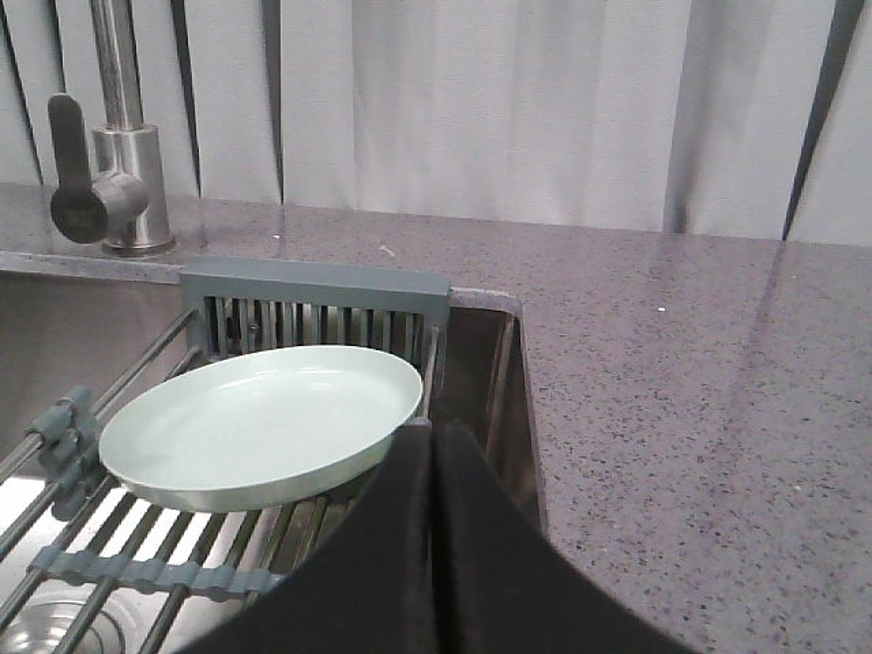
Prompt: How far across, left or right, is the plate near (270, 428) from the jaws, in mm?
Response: 97 mm to the left

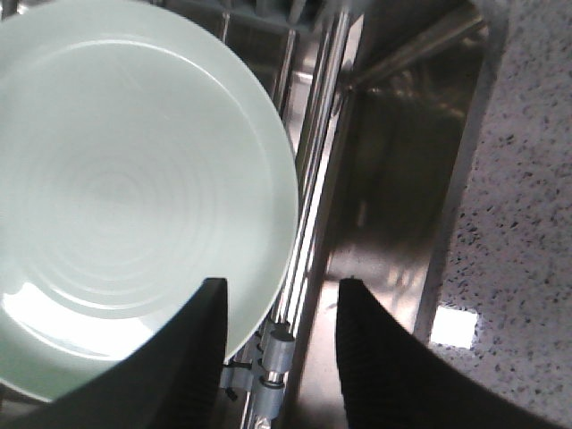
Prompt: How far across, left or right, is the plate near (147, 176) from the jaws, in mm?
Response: 66 mm to the left

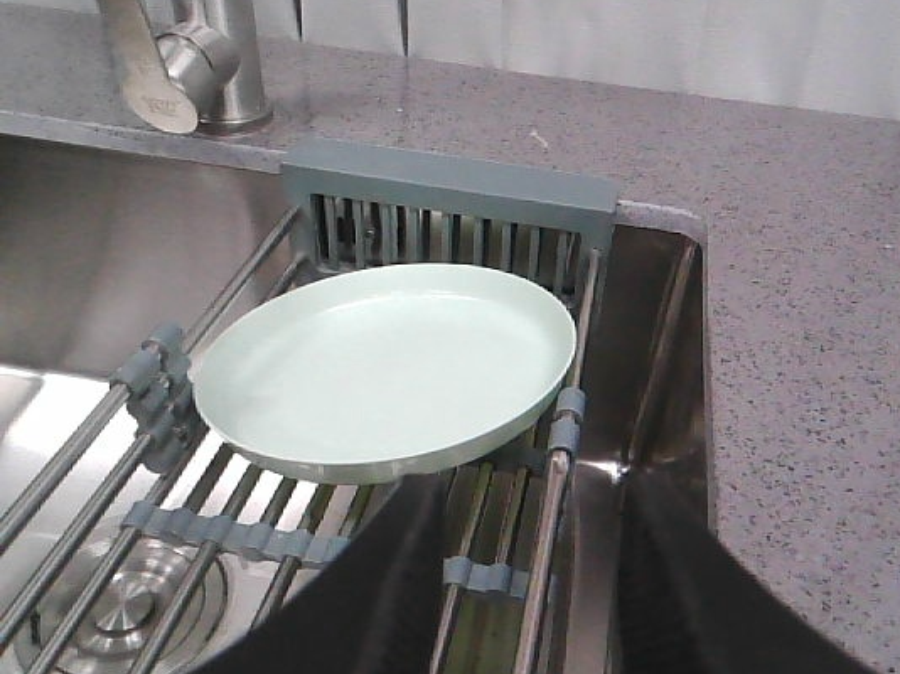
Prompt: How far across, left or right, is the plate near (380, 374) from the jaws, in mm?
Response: 77 mm to the left

